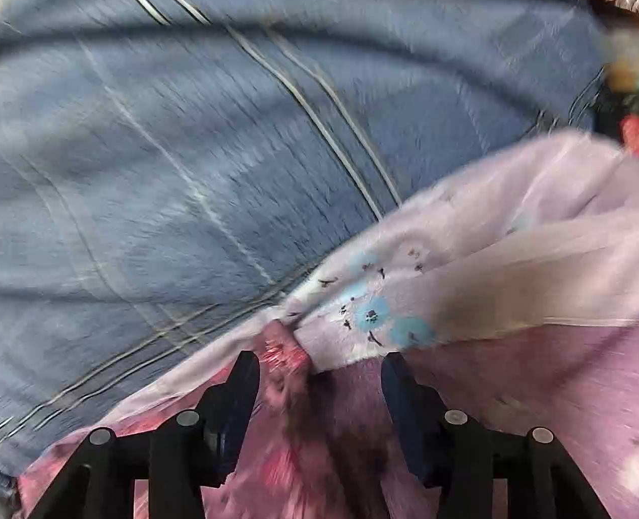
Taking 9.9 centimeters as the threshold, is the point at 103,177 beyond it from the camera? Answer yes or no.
yes

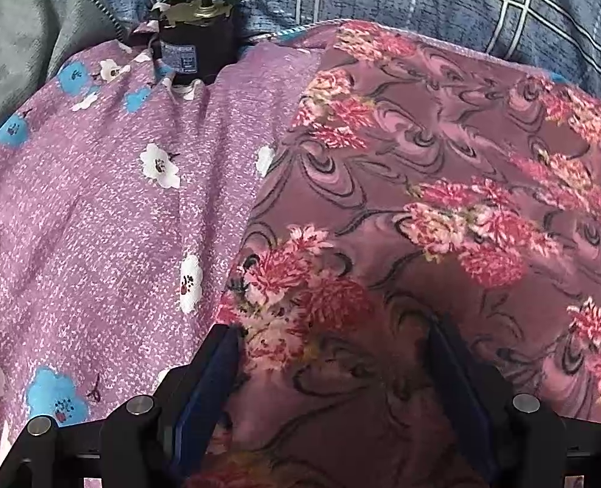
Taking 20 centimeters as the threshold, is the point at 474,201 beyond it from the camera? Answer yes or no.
no

